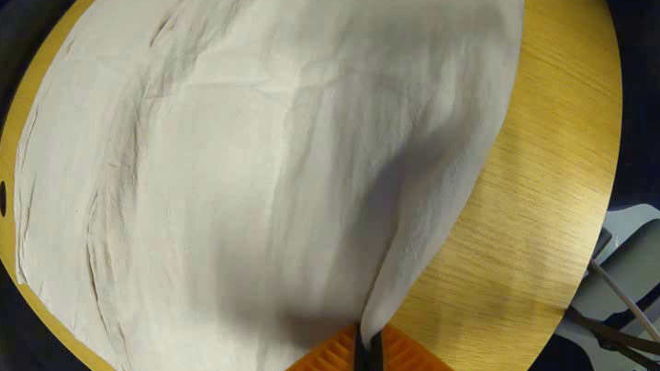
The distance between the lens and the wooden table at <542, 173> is 11.7 cm.
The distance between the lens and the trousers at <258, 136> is 13.8 cm.
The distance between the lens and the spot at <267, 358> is 14.0 cm.
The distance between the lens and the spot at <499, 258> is 12.0 cm.
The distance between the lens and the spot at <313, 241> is 13.4 cm.
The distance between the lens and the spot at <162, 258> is 14.7 cm.
